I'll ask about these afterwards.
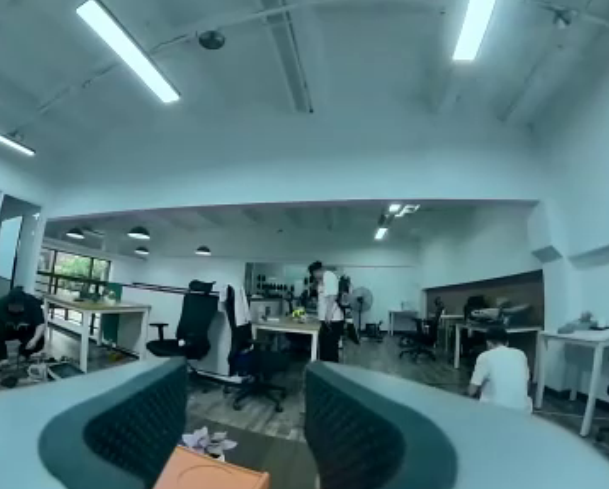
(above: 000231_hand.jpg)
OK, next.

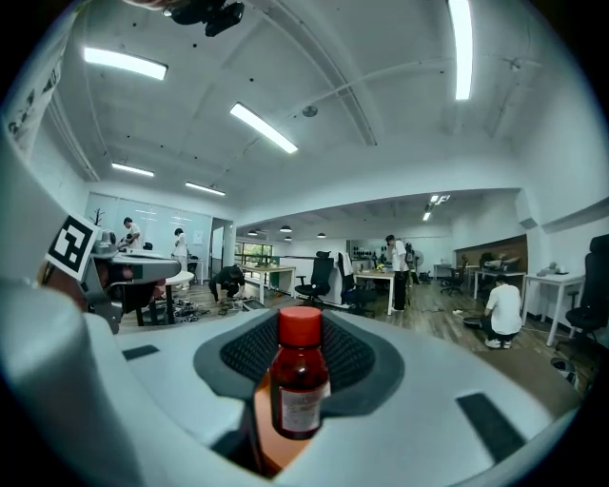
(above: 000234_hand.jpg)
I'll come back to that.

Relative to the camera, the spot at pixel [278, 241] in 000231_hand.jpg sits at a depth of 18 ft.
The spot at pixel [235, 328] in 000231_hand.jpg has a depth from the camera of 8 ft.
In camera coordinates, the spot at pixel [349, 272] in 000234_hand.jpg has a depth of 8 ft.
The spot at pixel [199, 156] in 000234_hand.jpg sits 11 ft from the camera.
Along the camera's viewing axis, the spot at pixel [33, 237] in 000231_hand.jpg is 11 ft out.
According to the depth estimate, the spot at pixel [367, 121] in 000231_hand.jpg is 10 ft from the camera.
